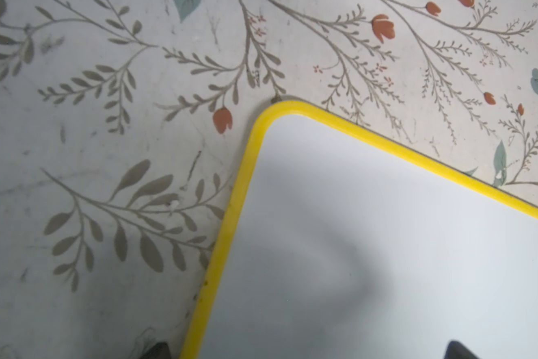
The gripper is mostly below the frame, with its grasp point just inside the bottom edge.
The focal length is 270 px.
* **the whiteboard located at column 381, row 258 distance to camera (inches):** 5.1
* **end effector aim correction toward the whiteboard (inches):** 1.4 right, then 0.3 up
